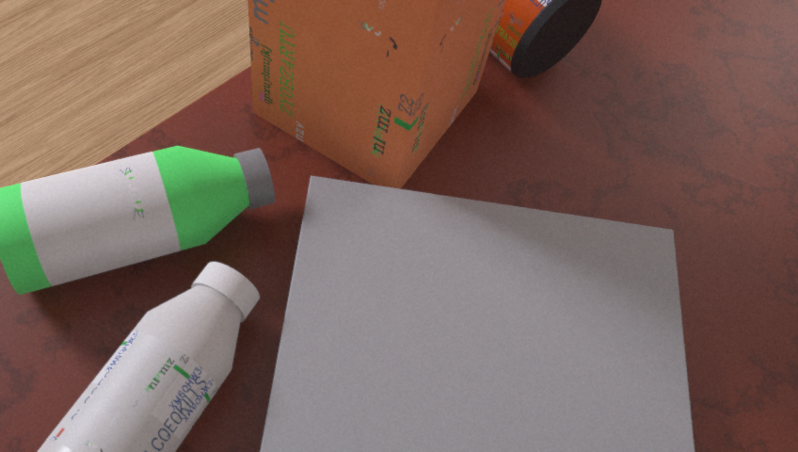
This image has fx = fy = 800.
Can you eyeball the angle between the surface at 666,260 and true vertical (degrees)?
90 deg
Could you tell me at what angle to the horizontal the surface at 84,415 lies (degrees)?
28 deg
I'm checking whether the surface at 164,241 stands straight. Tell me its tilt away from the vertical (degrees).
11 deg
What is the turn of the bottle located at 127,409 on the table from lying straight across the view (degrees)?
62 deg
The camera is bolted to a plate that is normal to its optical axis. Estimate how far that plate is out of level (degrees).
31 deg
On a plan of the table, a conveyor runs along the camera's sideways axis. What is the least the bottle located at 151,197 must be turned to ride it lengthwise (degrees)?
22 deg
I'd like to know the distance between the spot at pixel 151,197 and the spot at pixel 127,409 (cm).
10 centimetres
